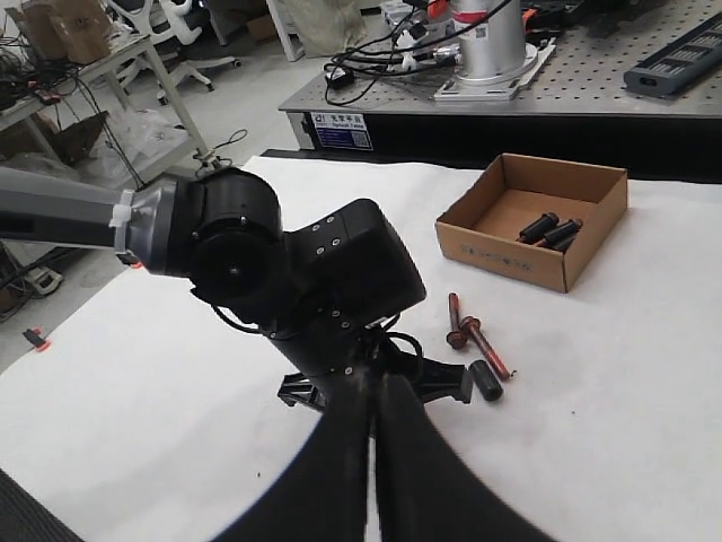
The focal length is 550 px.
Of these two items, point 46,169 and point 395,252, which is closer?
point 395,252

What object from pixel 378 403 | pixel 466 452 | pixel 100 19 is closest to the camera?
pixel 378 403

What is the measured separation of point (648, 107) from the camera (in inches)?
25.30

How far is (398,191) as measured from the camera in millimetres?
770

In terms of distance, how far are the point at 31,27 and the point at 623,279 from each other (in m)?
2.543

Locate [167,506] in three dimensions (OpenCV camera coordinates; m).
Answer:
(-0.174, 0.227, 0.487)

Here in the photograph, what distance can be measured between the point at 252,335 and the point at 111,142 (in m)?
2.325

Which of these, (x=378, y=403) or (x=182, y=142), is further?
(x=182, y=142)

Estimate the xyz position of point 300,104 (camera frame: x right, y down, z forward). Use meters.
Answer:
(-0.118, -0.252, 0.988)

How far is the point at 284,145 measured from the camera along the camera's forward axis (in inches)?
108.41

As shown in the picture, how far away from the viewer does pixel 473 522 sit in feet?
0.215

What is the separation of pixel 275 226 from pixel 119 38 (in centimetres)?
254.6

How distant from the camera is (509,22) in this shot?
75.0cm

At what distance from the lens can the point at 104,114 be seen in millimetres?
2757

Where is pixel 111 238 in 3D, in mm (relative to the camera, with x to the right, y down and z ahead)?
(-163, -5, 356)

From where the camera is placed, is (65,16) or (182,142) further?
(182,142)

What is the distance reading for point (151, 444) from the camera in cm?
54.7

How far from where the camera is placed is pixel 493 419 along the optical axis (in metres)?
0.460

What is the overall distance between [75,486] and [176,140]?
2.407 m

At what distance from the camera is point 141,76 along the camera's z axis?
4.270 meters

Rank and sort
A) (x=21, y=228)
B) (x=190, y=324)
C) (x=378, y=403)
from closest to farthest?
(x=378, y=403) < (x=21, y=228) < (x=190, y=324)

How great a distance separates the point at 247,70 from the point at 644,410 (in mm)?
3837

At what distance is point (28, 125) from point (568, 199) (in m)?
2.798
